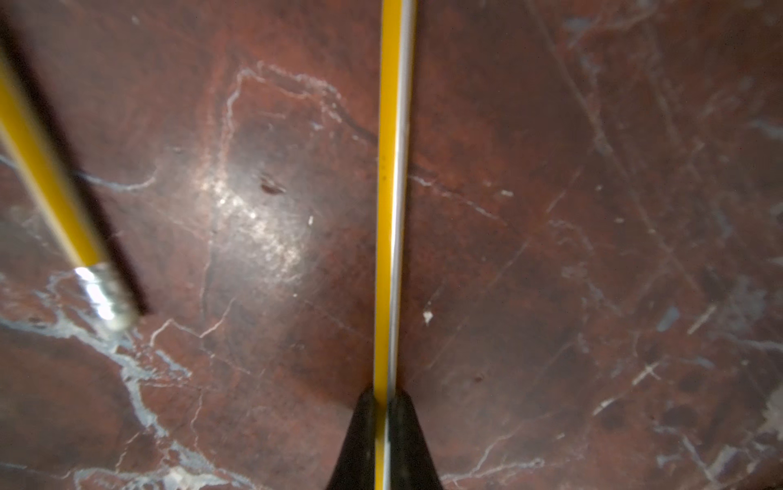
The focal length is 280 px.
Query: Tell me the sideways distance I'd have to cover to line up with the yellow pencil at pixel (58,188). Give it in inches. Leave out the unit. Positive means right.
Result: -3.3
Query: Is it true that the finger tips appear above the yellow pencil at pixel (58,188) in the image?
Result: no
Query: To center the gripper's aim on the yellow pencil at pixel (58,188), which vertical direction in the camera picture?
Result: up
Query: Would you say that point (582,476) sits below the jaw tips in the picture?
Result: yes
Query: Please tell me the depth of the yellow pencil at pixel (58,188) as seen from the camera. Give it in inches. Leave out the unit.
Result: 2.7
